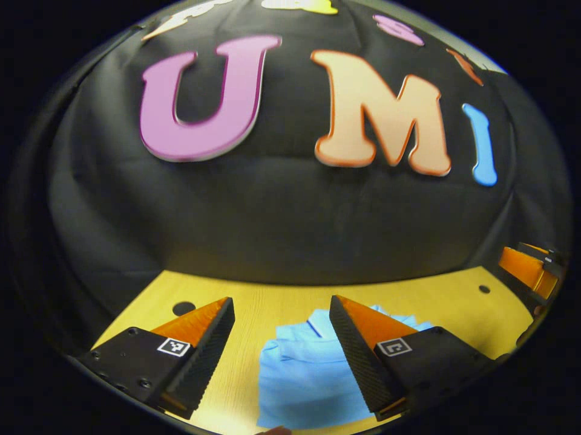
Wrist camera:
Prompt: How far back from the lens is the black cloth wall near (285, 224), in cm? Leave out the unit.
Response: 35.3

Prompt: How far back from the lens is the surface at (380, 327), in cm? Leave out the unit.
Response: 8.7

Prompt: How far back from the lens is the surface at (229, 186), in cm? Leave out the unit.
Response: 32.2

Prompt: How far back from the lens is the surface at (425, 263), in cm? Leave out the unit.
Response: 39.8

